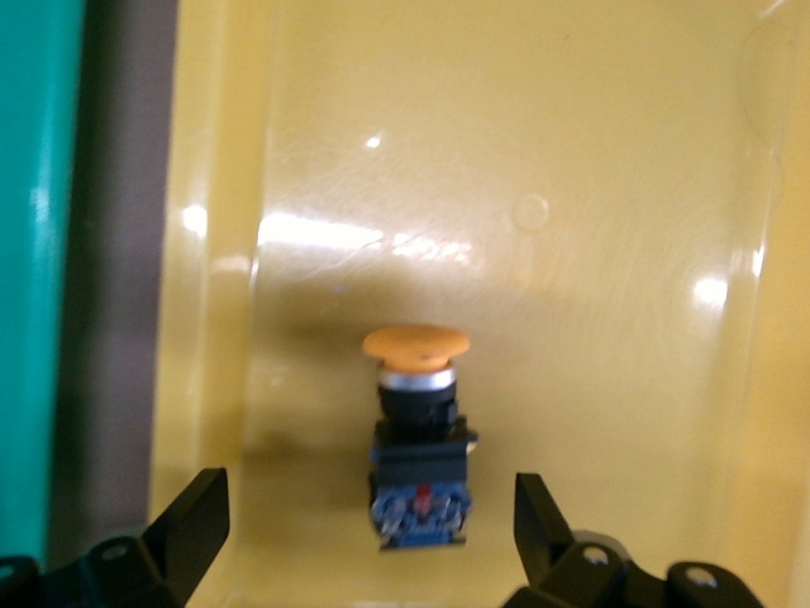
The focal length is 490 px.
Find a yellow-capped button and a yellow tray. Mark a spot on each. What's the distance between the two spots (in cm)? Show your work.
Yellow-capped button: pixel (409, 348), depth ≈ 17.9 cm
Yellow tray: pixel (552, 180), depth ≈ 20.4 cm
Difference in the image plane ≈ 9.1 cm
Depth difference = 20.4 - 17.9 = 2.5 cm
Distance = √(difference in the image plane² + depth difference²) = √(9.1² + 2.5²) = 9.4 cm
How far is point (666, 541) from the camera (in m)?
0.224
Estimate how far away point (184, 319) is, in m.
0.179
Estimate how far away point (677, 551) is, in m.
0.226
